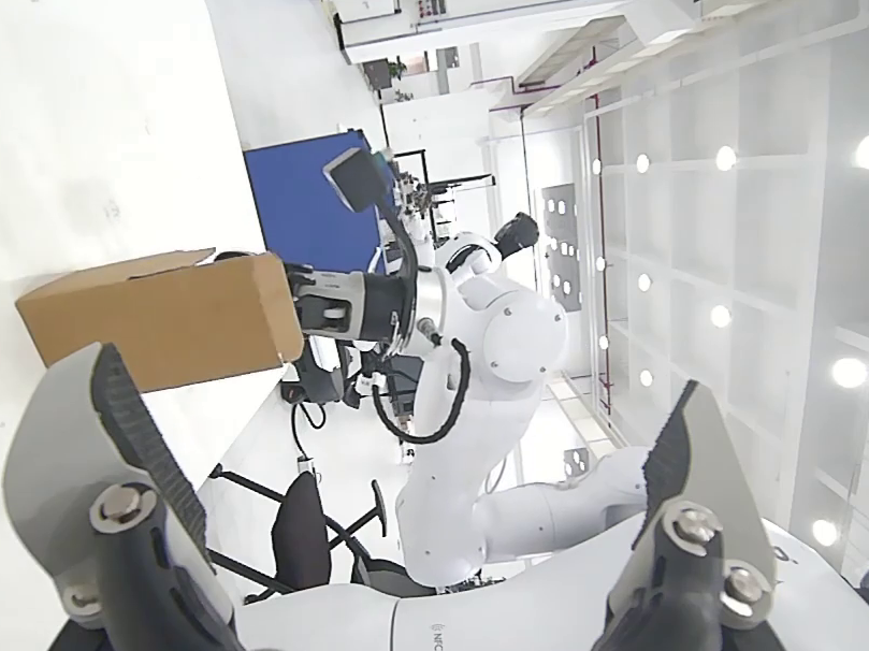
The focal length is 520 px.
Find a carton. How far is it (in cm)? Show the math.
Location: (160, 318)
Edge pixels: (34, 346), (291, 297)
Apparent size = √((291 - 34)² + (346 - 297)²) = 262 px
True size ≈ 17.6 cm
Depth = focal length × true size / apparent size = 520 × 17.6 / 262 = 34.9 cm
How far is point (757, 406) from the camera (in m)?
6.126
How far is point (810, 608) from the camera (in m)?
0.375
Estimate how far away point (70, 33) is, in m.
0.418
